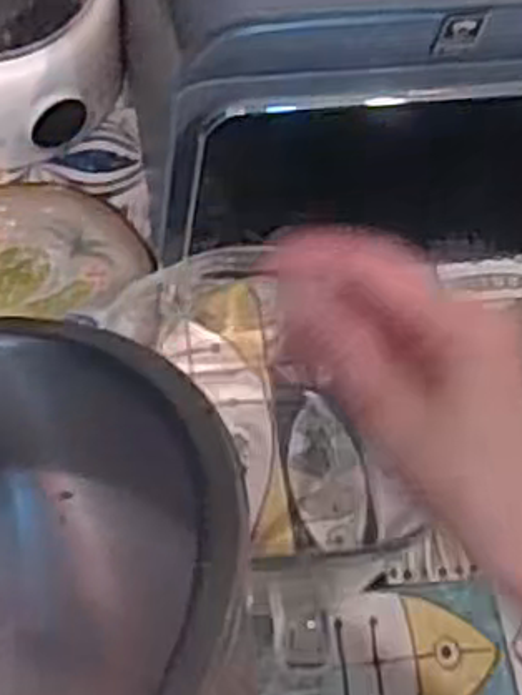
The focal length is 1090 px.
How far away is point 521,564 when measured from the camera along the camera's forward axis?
34.6cm

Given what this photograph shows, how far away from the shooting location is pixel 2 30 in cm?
60.2

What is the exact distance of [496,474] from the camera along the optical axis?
0.343m

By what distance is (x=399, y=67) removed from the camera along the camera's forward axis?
0.507 m

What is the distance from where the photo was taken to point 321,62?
49.8cm

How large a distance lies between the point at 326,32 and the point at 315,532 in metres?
0.258

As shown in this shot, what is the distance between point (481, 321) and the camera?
34.0 centimetres

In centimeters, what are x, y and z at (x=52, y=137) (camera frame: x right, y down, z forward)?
(-12.5, -12.6, 63.9)

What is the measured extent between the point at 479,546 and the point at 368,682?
0.793ft

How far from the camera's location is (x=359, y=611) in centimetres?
57.3

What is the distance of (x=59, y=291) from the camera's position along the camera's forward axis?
0.614 metres

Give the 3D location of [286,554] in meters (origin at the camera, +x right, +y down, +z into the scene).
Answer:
(0.013, 0.108, 0.585)

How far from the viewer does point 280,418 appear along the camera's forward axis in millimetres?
605

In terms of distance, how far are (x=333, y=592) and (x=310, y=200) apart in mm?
249

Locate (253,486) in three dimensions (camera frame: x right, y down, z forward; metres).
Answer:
(-0.005, 0.075, 0.601)

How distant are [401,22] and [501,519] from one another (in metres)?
0.251
